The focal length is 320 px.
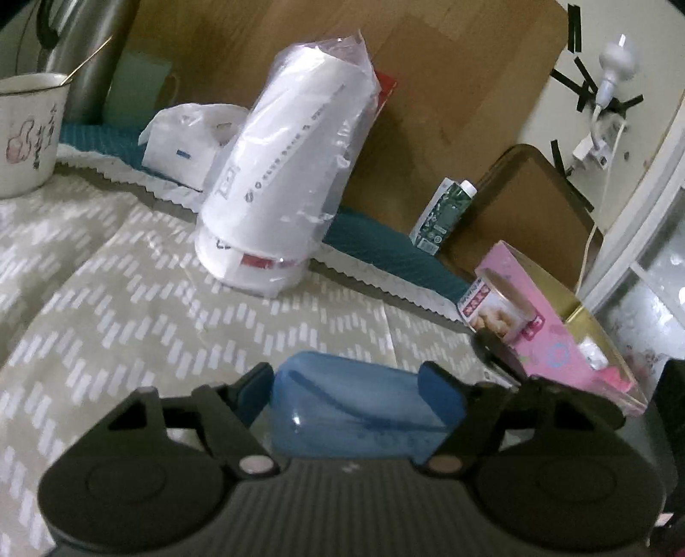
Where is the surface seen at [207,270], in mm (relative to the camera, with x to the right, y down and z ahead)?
(-95, -15, 195)

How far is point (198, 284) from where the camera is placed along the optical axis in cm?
18.1

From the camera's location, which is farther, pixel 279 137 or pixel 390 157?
pixel 390 157

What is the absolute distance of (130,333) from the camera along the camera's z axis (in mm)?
129

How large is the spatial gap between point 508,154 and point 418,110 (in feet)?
0.588

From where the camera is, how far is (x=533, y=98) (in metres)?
0.399

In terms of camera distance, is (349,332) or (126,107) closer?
(349,332)

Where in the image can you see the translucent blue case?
(355, 407)

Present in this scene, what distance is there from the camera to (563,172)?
489 millimetres

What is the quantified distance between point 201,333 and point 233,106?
0.289 m

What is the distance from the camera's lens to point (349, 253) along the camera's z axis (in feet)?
1.053

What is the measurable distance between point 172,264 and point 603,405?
22.7 cm

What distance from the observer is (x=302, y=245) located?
0.193 m

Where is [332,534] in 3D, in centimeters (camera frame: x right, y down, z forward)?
(-0.3, 3.9, 4.0)

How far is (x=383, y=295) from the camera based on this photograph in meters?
0.286

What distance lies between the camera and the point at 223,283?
0.635 ft

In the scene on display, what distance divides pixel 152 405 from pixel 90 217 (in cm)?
16.5

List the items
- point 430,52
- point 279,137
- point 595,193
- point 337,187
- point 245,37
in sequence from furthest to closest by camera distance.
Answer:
point 595,193 → point 430,52 → point 245,37 → point 337,187 → point 279,137
